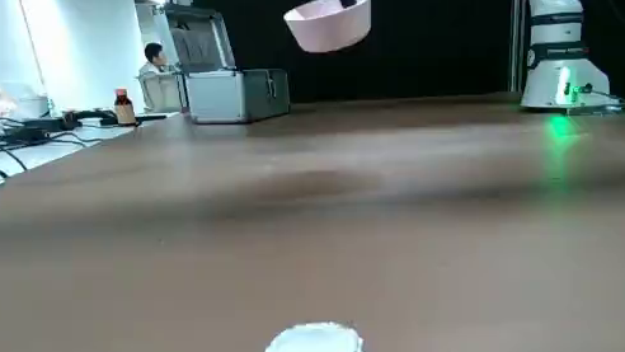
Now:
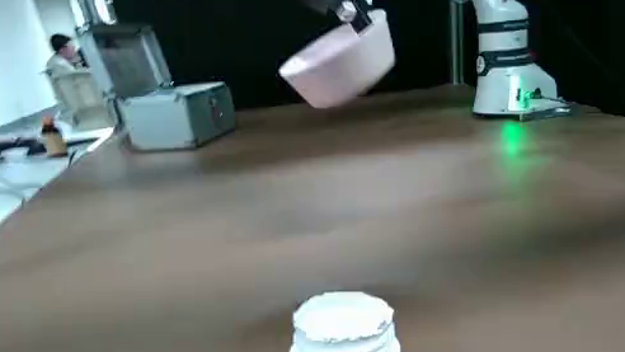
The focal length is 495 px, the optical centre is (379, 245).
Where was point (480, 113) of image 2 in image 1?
[527, 107]
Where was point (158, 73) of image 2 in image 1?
[224, 57]
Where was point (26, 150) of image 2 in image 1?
[100, 119]
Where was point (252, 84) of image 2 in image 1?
[313, 83]
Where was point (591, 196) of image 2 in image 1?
[616, 158]
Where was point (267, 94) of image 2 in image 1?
[325, 90]
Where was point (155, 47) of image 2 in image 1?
[224, 34]
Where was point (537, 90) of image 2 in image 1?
[588, 85]
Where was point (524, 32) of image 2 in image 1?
[576, 25]
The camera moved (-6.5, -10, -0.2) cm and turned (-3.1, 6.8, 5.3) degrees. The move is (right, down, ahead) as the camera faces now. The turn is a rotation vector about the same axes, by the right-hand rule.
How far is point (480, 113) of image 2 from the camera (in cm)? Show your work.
In image 1: (527, 107)
Lens distortion: small
Corrected for the turn = (527, 107) rotated by (3.1, -6.8, -5.3) degrees = (453, 71)
Shift in y = 71 - 113 = -42 px
Pixels from centre = 71 - 245 = -174 px
Depth = (focal length × move down - pixels from centre × move ahead) / shift = (495 × (-10) - (-174) × (-0.2)) / (-42) = (-4950 - 34.8) / (-42) = -4984.8 / (-42) = 118.7 cm
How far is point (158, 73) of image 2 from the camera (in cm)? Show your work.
In image 1: (224, 57)
Lens distortion: small
Corrected for the turn = (224, 57) rotated by (3.1, -6.8, -5.3) degrees = (133, 35)
Shift in y = 35 - 73 = -38 px
Pixels from centre = 35 - 245 = -210 px
Depth = (focal length × move down - pixels from centre × move ahead) / shift = (495 × (-10) - (-210) × (-0.2)) / (-38) = (-4950 - 42) / (-38) = -4992 / (-38) = 131.4 cm
